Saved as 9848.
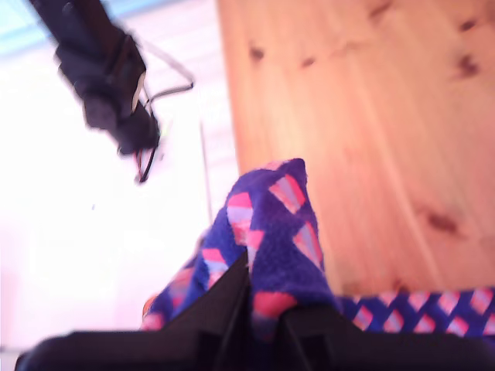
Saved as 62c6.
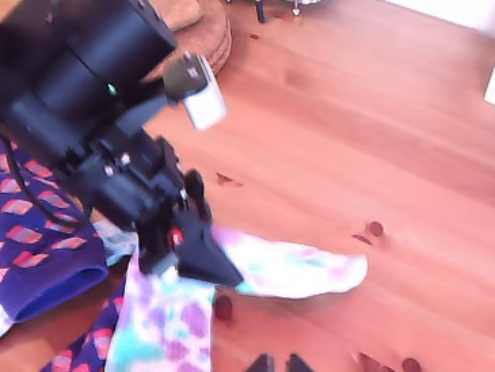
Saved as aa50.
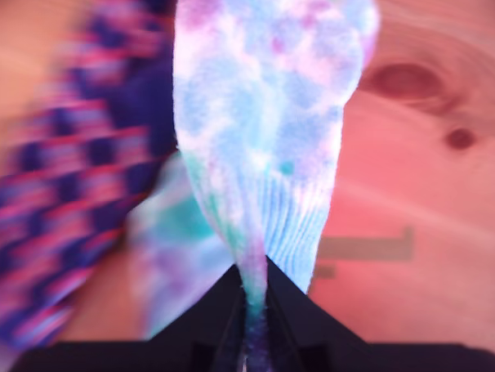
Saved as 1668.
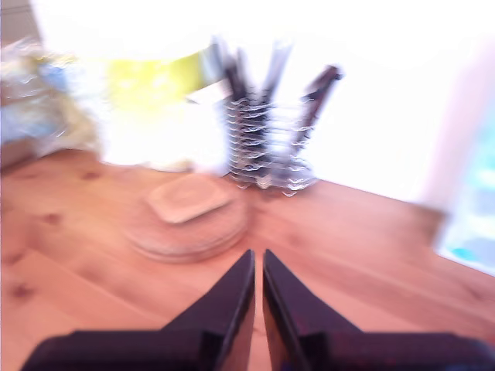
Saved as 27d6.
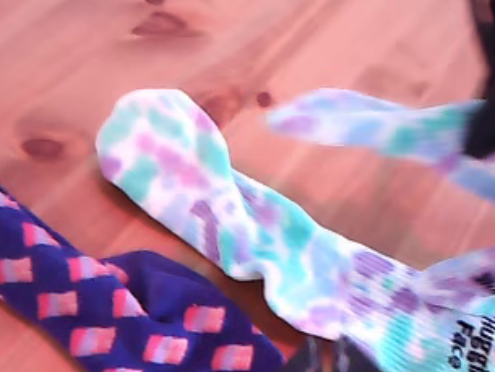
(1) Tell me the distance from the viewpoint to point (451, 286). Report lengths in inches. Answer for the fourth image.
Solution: ~17.2 in
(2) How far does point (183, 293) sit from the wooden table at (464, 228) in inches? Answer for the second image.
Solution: ~9.8 in
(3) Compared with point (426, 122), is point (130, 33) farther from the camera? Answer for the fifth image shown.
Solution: Yes
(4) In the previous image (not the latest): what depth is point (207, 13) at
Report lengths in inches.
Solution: ~23.7 in
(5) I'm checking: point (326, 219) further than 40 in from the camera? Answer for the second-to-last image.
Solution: No
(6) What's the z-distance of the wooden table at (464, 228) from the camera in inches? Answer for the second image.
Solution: ~20.5 in
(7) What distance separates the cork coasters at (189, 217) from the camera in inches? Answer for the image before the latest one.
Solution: ~19.4 in
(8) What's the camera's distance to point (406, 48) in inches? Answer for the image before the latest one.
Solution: ~18.6 in
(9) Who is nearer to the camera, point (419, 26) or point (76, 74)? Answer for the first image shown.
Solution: Point (76, 74)
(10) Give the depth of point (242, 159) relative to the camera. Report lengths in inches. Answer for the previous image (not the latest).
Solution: ~24.0 in
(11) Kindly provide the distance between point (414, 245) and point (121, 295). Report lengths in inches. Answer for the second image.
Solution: ~9.6 in
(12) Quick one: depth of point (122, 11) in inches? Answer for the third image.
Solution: ~7.3 in
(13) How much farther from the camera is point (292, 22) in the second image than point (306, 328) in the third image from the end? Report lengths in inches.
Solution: 25.4 in
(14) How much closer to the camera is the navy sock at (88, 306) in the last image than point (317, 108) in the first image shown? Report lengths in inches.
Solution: 3.3 in
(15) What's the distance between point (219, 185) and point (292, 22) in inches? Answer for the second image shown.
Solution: ~10.2 in
